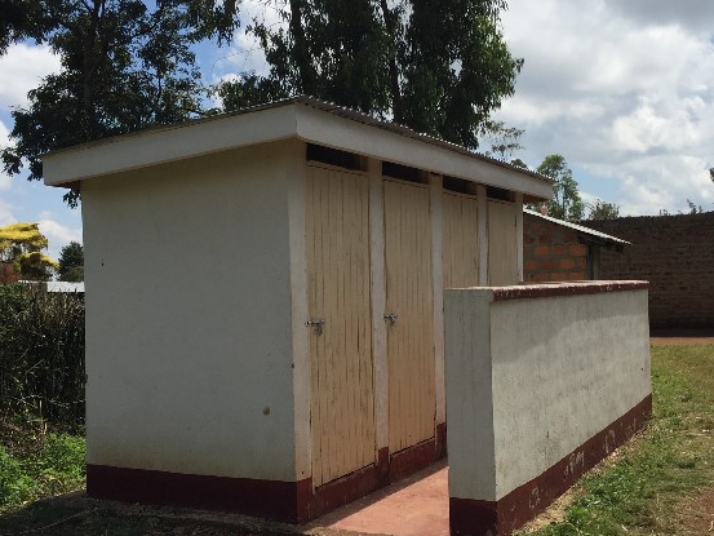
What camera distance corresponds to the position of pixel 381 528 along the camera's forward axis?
5132 millimetres

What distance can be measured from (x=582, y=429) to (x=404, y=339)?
5.12 feet

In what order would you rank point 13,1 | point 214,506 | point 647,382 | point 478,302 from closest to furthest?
point 478,302
point 214,506
point 647,382
point 13,1

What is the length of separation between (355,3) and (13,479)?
13.6 metres

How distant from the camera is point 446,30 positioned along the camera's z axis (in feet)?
61.1

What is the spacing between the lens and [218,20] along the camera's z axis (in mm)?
17478

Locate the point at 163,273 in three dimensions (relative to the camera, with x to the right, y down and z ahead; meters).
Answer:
(-1.41, 0.04, 5.87)

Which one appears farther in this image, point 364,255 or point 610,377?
point 610,377

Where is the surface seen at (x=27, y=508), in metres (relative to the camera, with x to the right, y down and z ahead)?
(-2.51, 1.83, 6.14)

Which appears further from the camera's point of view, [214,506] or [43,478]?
[43,478]

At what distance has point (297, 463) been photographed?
16.8 ft

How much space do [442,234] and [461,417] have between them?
9.09 ft

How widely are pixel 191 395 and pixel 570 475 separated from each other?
2836 mm

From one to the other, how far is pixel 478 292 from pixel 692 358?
1046 centimetres

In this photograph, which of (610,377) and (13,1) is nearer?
(610,377)

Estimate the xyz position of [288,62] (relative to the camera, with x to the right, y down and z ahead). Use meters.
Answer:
(-1.53, -4.60, 18.07)

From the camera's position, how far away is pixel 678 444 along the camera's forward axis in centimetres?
746

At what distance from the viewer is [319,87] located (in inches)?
701

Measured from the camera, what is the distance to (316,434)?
5.37 m

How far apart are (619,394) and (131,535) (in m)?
4.54

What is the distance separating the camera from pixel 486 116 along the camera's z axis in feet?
62.4

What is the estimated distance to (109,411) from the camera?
6101 millimetres

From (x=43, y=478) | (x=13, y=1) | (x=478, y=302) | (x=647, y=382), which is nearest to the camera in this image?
(x=478, y=302)
